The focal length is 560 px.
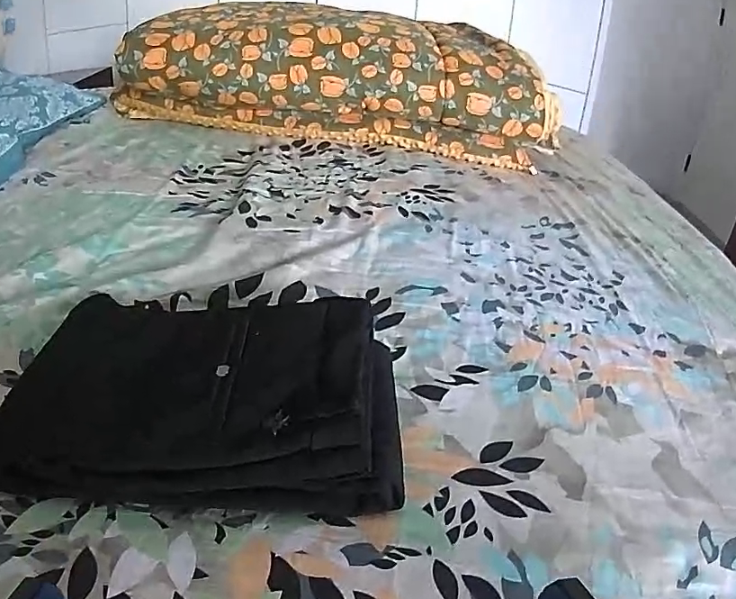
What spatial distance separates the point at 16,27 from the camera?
1.708m

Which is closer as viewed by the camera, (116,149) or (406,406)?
(406,406)

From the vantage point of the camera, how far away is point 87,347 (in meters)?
0.410

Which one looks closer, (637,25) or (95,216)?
(95,216)

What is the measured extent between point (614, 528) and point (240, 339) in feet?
1.090

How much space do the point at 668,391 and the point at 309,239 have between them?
46.5cm

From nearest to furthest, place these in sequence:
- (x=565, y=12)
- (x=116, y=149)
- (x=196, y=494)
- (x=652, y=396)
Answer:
(x=196, y=494) → (x=652, y=396) → (x=116, y=149) → (x=565, y=12)

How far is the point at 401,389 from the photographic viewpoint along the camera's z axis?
0.469 metres

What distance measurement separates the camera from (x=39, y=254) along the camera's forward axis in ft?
1.929

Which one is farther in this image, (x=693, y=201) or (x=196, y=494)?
(x=693, y=201)

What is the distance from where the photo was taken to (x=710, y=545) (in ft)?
1.205

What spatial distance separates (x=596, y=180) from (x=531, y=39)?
4.599ft

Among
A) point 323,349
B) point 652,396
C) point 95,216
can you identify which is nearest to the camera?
point 323,349

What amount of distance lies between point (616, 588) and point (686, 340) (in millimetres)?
420

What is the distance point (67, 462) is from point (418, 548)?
24.0 centimetres

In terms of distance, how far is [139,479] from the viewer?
1.033 feet

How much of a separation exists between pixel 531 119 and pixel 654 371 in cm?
74.3

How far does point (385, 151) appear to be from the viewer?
1092mm

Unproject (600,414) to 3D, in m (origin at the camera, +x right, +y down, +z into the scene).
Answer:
(0.227, 0.100, 0.491)

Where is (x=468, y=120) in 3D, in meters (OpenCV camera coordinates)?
(0.216, -0.384, 1.113)

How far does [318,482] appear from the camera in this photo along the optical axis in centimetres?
32.0

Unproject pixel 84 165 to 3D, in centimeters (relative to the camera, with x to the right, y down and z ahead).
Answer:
(-49.0, -26.2, 87.2)

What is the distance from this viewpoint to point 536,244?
803mm
